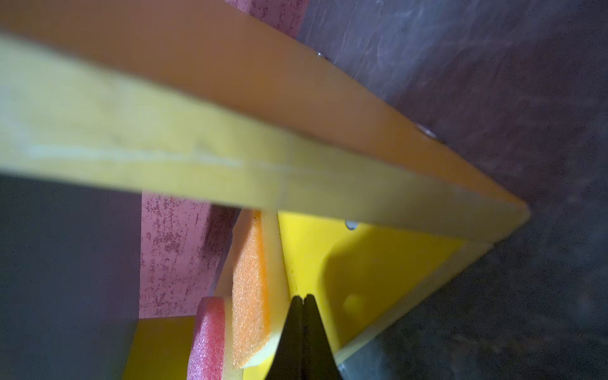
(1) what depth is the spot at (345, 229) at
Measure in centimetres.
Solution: I'd estimate 10.1 cm.
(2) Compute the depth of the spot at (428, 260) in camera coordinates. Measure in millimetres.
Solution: Roughly 65 mm.
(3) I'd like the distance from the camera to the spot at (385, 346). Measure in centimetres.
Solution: Roughly 8.0 cm.
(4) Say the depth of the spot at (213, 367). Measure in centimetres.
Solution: About 18.1 cm from the camera.
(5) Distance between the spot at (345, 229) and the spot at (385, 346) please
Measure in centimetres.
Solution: Roughly 4.4 cm in a straight line.
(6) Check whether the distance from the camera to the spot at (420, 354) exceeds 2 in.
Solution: yep
